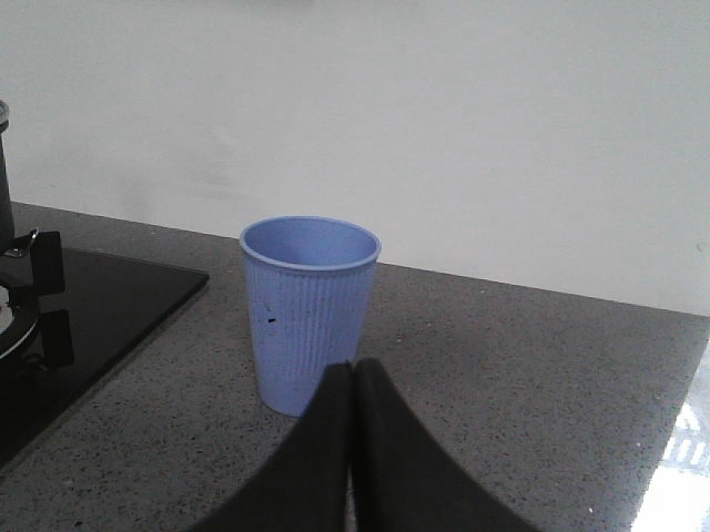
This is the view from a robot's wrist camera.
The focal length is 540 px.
Point 123,135 has a depth from the camera of 570 millimetres.
Point 548,212 has a depth from the camera of 515 millimetres.
Point 533,24 has a depth from the camera of 460 millimetres.
Point 594,396 has a depth from the camera of 386 millimetres.
Point 582,372 has a depth from the camera of 413 millimetres.
